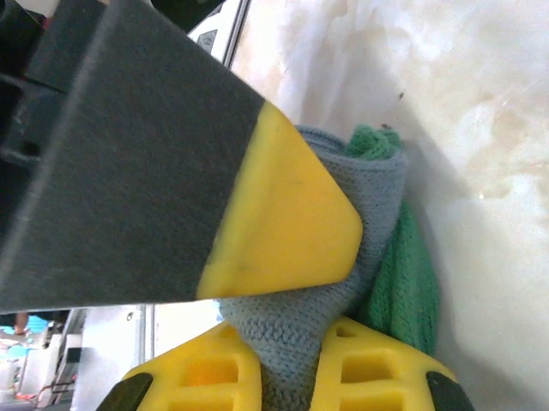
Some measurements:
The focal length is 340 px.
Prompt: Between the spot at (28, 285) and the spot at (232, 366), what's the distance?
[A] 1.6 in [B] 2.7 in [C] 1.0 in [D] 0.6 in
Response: [A] 1.6 in

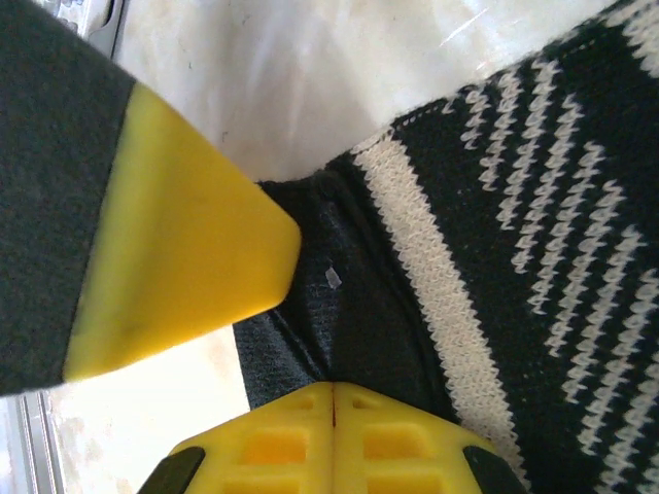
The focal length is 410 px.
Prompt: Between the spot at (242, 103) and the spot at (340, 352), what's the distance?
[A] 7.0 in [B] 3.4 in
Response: [B] 3.4 in

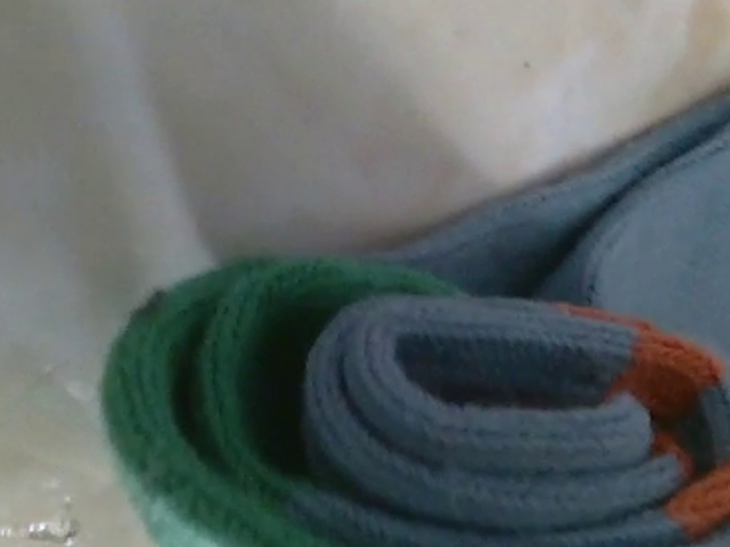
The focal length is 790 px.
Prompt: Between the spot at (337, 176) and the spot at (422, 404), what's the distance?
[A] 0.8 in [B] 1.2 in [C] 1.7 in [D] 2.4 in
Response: [B] 1.2 in

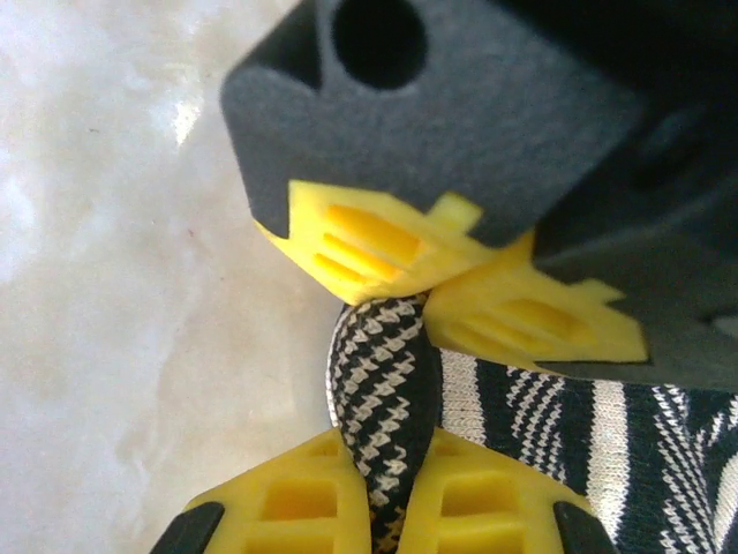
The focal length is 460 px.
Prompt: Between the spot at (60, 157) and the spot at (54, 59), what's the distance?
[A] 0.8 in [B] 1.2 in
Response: [A] 0.8 in

